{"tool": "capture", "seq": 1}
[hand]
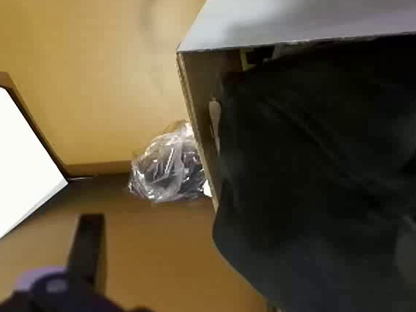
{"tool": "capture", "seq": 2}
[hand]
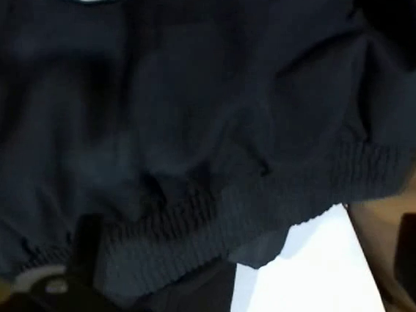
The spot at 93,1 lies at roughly thirty-three centimetres from the camera.
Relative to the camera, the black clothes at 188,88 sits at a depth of thirty-one centimetres.
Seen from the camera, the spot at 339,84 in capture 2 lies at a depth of thirty centimetres.
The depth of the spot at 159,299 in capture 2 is thirty-four centimetres.
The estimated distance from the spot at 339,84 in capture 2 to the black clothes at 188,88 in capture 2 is eight centimetres.
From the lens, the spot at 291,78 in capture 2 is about thirty-one centimetres away.
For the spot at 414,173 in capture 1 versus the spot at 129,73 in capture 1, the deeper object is the spot at 129,73 in capture 1.
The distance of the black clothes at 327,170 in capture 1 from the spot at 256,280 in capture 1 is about sixteen centimetres.
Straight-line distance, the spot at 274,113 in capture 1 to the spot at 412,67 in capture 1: fourteen centimetres.
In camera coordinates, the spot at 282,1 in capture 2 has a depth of thirty-one centimetres.
